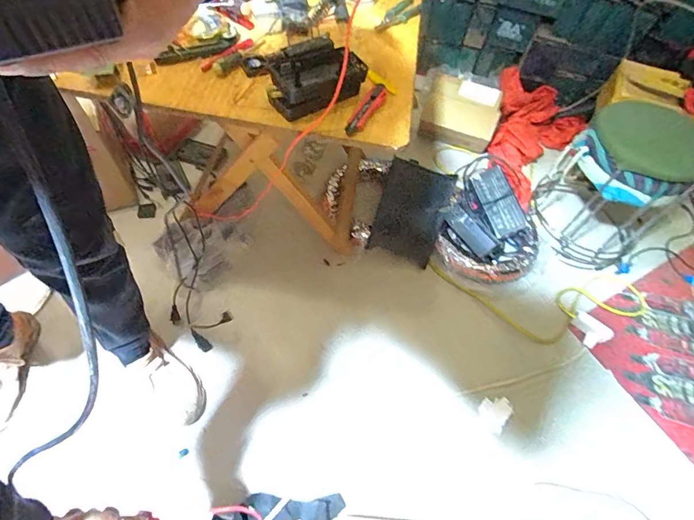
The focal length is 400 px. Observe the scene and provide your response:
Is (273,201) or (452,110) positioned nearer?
(273,201)

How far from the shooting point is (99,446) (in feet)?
2.662

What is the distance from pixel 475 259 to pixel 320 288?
18.40 inches

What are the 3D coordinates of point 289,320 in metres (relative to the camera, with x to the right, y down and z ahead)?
(-0.162, 0.171, 1.128)

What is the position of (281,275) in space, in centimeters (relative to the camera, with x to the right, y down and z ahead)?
(-19.3, 4.5, 117.3)

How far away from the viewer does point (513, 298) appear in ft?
3.884

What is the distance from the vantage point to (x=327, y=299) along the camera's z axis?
1.169 metres

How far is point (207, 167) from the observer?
1.352 meters

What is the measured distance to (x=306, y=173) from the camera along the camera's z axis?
138.2cm

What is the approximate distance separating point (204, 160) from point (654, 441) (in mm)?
1523

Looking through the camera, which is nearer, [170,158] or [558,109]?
[170,158]

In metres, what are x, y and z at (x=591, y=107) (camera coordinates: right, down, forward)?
(0.865, -0.540, 1.417)

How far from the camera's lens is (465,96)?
4.555 feet

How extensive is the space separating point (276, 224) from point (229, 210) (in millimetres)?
141

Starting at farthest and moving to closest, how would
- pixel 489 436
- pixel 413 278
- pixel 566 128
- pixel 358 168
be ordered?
1. pixel 566 128
2. pixel 358 168
3. pixel 413 278
4. pixel 489 436

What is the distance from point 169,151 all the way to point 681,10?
1.661m

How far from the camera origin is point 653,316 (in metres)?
1.196

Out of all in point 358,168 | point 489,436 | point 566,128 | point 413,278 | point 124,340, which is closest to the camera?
point 124,340

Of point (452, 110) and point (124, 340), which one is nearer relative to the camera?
point (124, 340)

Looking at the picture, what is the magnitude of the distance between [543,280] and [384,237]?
0.497 meters

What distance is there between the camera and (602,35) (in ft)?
4.526

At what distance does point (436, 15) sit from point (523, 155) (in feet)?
2.040

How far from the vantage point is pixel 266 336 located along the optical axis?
1.092m
